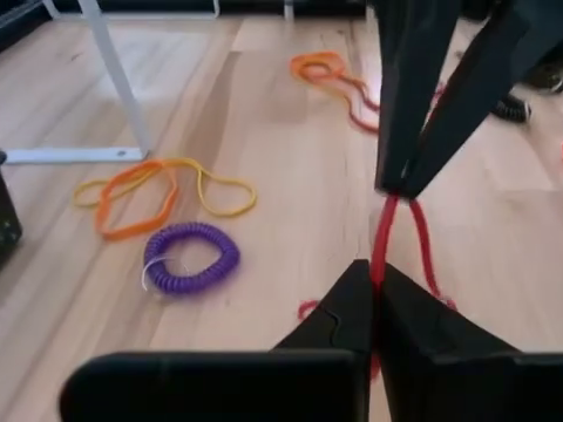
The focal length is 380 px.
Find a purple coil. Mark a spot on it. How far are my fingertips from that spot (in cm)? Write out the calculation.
Where the fingertips would meet: at (372, 280), depth ≈ 11.0 cm
Purple coil: at (174, 285), depth ≈ 20.0 cm
Forward = object depth − fingertip depth = 20.0 − 11.0 = 9.0 cm
Right of the fingertips ≈ -9.6 cm
Down from the fingertips ≈ 1.8 cm
Total distance = √(forward² + right² + down²) = √(9.0² + (-9.6)² + 1.8²) = 13.3 cm
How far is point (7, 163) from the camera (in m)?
0.281
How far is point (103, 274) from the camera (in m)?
0.211
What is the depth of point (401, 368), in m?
0.072
